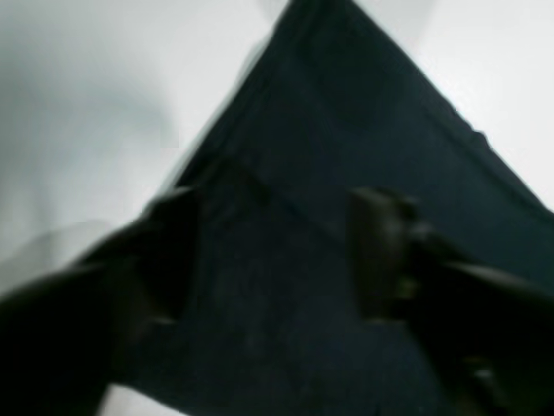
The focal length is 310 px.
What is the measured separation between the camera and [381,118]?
0.272m

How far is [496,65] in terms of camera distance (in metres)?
0.385

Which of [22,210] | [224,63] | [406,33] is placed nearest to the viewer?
[22,210]

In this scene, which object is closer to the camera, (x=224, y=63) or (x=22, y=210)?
(x=22, y=210)

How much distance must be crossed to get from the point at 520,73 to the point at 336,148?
0.347 meters

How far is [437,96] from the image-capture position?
1.035 ft

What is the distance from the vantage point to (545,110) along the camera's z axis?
412 millimetres

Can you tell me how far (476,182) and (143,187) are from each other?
0.301 metres

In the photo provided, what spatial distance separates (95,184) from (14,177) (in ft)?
0.115

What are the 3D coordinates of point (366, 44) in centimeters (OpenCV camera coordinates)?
(8.3, -15.1, 29.0)

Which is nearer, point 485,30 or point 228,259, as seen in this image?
point 228,259

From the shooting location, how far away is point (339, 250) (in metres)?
0.219

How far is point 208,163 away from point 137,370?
0.118m

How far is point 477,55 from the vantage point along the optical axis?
14.63 inches

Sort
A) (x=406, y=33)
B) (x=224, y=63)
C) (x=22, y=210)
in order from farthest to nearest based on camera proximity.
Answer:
(x=406, y=33) > (x=224, y=63) > (x=22, y=210)

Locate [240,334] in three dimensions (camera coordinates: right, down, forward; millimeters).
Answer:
(-20, 71, 177)

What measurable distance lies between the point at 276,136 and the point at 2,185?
155 mm

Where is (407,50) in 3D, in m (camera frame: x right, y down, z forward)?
(0.130, -0.157, 0.314)

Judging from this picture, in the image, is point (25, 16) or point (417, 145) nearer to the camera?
point (25, 16)

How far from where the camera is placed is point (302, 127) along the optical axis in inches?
9.16

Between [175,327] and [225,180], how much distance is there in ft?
0.291

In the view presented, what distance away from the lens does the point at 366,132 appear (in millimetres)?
260

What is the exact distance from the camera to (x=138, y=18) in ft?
0.663
